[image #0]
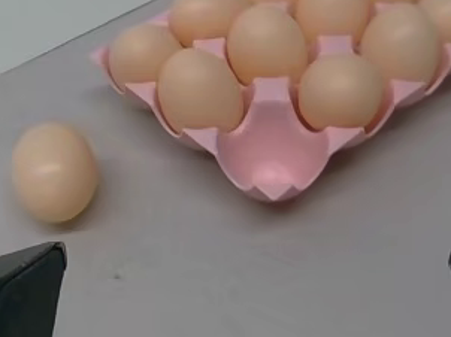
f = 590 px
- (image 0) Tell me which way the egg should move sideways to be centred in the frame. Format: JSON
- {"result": "right"}
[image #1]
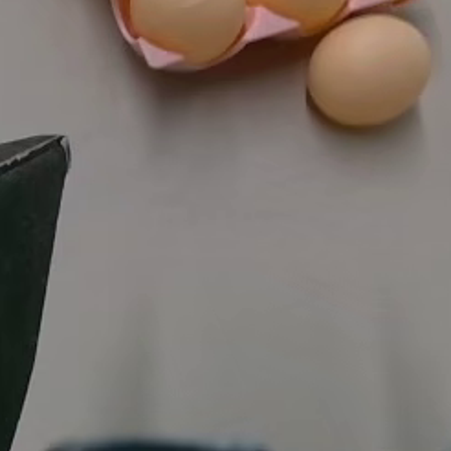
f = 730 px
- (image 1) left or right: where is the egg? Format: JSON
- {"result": "right"}
